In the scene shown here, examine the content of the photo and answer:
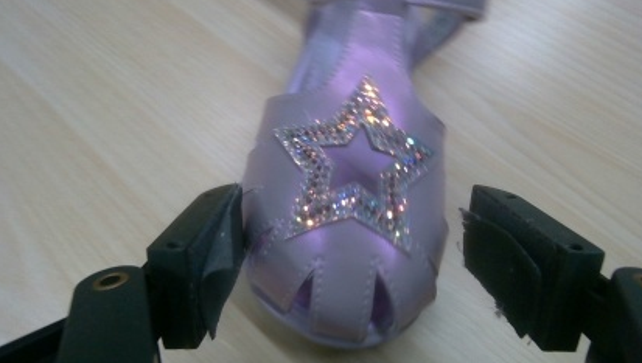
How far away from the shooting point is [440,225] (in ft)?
0.298

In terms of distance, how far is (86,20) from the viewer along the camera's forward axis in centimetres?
17.3

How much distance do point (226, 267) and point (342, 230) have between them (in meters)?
0.032

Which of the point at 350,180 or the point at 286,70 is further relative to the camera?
the point at 286,70

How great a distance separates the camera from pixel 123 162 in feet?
0.459

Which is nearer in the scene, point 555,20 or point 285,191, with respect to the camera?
point 285,191

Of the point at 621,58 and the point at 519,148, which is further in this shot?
the point at 621,58

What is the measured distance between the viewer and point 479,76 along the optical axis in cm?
17.4

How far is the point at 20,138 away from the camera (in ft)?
0.464

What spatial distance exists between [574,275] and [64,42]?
0.220 m

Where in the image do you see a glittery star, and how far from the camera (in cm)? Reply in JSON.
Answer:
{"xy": [350, 202], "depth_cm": 8.3}

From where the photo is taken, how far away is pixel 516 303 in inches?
2.96

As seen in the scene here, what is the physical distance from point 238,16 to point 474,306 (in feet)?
0.587

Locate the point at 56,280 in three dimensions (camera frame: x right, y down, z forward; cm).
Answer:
(-9.3, 3.5, 11.8)

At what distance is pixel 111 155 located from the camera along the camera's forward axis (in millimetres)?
141

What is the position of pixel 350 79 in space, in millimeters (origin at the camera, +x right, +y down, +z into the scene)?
(10, -34, 113)

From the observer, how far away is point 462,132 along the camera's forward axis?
0.518ft

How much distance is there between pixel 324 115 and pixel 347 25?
37 mm
